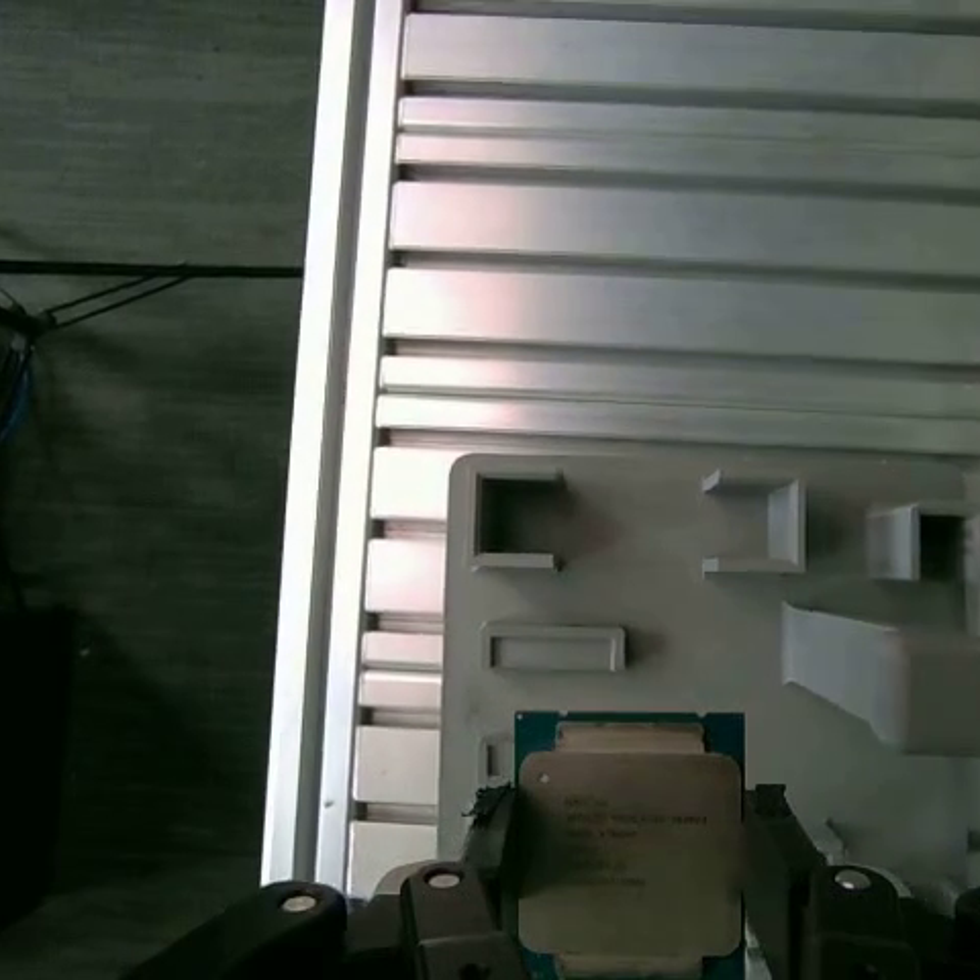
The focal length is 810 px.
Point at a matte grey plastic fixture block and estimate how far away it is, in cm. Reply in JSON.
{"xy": [921, 684], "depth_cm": 19.6}
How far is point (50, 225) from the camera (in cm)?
124.4
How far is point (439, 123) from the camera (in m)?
0.360
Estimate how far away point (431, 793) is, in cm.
33.8
